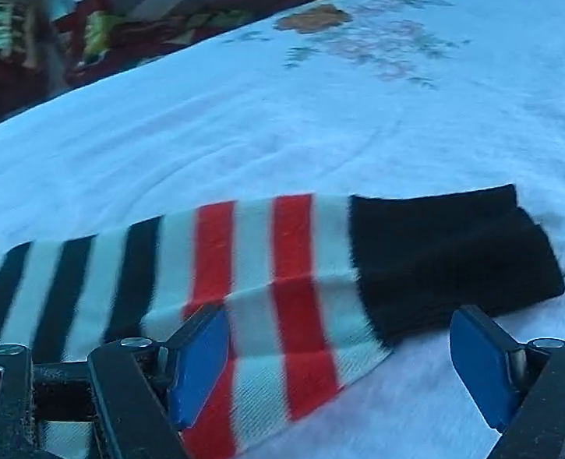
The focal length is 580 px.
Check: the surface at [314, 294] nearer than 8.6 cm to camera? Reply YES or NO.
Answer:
NO
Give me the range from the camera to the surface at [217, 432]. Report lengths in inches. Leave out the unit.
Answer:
7.1
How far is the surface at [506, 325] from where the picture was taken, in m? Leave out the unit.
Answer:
0.195
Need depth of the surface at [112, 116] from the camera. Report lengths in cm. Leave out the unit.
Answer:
37.5
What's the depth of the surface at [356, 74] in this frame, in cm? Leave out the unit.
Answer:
36.5
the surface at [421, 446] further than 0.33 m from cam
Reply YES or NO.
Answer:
NO
